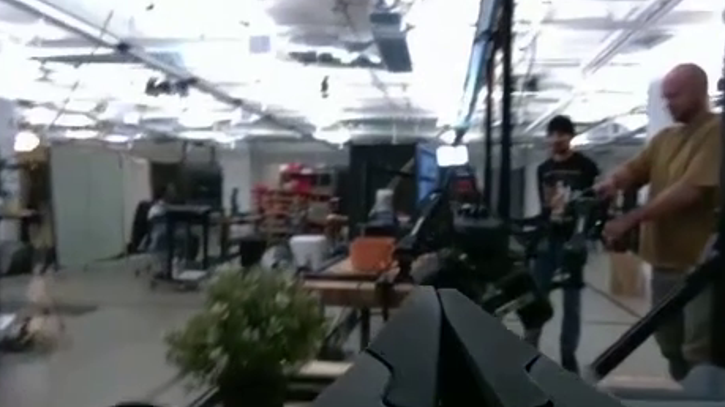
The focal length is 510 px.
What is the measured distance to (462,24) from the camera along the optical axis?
458.5 cm

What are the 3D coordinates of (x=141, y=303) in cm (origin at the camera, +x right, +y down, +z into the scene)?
(-225.0, 103.3, 533.1)

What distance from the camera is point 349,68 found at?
524.5cm

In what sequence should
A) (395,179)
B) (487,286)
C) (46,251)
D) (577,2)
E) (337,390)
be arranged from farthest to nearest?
(46,251)
(577,2)
(395,179)
(487,286)
(337,390)

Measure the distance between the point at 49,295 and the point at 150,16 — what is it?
2.782 meters

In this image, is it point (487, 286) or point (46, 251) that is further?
point (46, 251)

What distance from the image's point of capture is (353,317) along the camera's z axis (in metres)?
2.209

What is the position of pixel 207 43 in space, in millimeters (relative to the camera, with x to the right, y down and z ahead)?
(-1513, -1573, 5219)

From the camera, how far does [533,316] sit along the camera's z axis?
550 mm

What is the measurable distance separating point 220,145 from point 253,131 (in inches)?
14.83

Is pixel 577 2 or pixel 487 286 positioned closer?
pixel 487 286

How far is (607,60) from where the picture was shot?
4725 millimetres

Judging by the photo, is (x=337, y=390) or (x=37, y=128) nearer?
(x=337, y=390)

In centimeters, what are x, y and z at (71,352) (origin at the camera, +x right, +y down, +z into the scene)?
(-208.4, 107.9, 375.6)

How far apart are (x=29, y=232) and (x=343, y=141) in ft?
10.220

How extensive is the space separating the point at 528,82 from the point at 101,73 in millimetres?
4206

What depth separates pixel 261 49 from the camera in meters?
5.237

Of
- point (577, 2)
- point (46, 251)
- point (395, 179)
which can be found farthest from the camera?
point (46, 251)

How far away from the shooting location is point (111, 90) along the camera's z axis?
5.329 meters

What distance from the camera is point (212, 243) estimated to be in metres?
5.381

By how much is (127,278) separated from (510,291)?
6.012 metres

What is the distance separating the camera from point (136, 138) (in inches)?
215.65

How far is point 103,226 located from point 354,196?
261.7 centimetres
